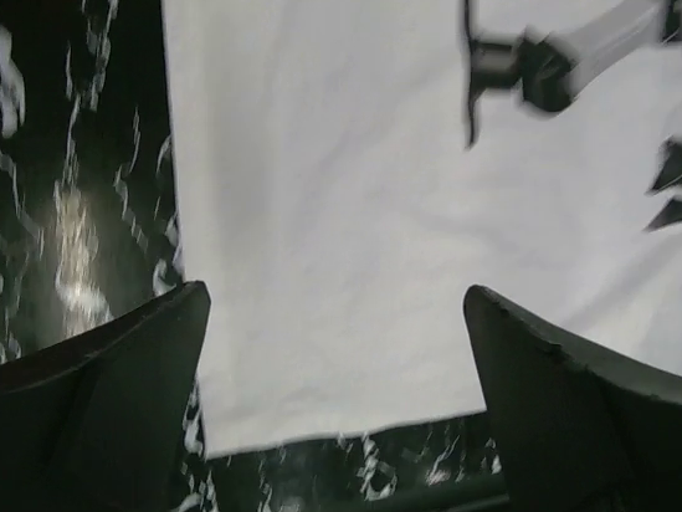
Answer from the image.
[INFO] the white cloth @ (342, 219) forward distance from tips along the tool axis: 0.143 m
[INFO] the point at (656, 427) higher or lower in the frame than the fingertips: lower
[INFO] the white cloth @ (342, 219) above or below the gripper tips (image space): above
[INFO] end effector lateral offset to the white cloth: right 0.001 m
